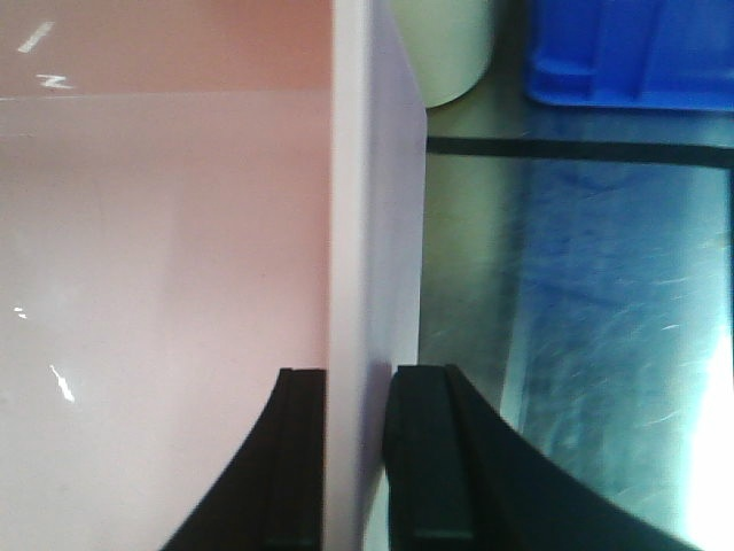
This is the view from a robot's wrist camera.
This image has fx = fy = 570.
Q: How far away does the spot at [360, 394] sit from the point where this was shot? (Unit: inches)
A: 3.4 inches
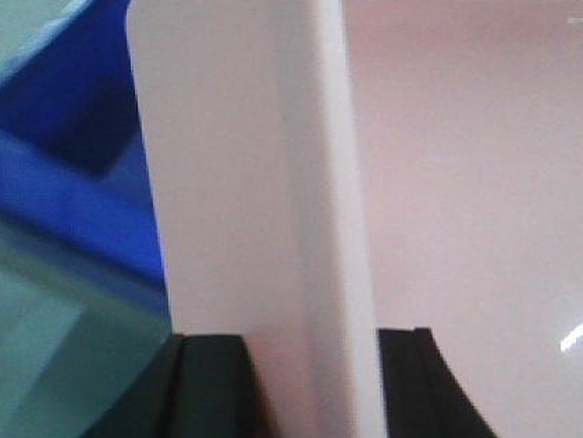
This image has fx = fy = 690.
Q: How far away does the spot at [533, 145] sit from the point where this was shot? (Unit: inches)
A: 8.4 inches
